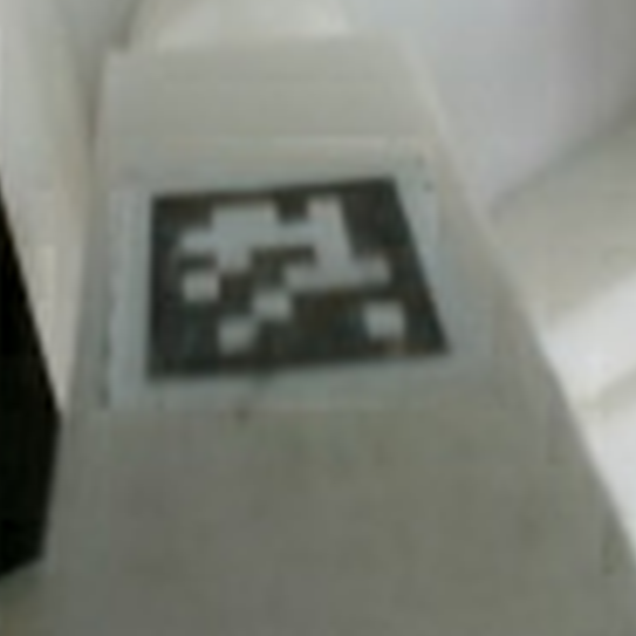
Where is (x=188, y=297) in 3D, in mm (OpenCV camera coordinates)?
(-10, -1, 79)

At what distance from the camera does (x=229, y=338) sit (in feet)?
0.246

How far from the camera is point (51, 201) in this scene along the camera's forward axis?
0.119 m

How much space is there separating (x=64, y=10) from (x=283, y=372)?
0.260 ft

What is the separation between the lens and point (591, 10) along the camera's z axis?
5.89 inches

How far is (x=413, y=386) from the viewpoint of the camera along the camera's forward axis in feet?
0.234

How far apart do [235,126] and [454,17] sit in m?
0.057

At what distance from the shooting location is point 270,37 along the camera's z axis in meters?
0.116

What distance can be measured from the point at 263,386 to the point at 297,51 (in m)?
0.045

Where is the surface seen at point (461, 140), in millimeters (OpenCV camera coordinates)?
(20, -14, 151)

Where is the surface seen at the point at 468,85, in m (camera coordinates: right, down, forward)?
(0.021, -0.018, 0.149)

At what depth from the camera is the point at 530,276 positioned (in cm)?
13.8

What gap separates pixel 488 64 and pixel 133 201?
0.238 ft

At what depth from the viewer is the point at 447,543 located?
6.2cm

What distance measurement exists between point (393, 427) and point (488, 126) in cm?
8.6

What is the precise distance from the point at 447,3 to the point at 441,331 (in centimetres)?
7.6

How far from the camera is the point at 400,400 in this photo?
7.1 cm

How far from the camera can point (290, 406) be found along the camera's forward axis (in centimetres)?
7.0
